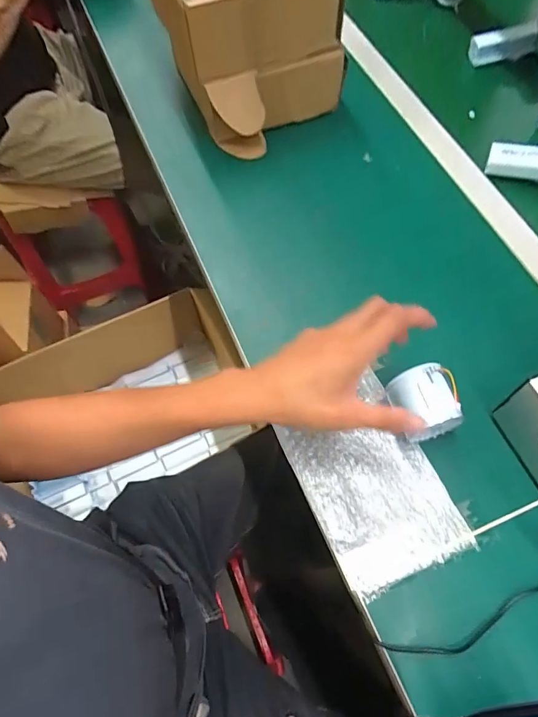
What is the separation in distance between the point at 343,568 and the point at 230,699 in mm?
290

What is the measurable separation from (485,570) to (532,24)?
775mm

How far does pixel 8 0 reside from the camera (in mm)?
793

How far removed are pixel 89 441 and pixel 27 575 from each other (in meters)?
0.131

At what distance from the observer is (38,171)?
1.000 meters

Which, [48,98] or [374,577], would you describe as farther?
[48,98]

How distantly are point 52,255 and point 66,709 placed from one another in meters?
1.346

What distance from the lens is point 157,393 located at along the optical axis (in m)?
0.361

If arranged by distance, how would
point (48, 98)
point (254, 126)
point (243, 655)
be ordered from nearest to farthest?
point (243, 655), point (254, 126), point (48, 98)

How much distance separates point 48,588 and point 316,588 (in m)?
0.805

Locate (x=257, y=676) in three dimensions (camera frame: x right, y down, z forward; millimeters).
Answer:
(-13, 416, 487)

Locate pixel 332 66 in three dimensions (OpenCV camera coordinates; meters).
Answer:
(0.086, -0.361, 0.604)

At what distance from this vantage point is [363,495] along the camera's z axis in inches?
14.74

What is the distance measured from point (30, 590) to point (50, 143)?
0.962 m

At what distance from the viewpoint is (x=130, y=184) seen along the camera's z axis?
1.149m

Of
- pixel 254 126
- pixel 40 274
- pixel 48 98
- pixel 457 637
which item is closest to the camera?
pixel 457 637

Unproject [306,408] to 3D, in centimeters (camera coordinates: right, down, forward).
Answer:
(3.1, 4.3, 32.7)

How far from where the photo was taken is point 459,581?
332 mm

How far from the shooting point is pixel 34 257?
4.046ft

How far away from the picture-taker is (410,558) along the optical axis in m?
0.345

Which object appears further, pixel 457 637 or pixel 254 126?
pixel 254 126

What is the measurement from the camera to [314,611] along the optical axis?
2.879 ft

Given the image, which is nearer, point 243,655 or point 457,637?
point 457,637
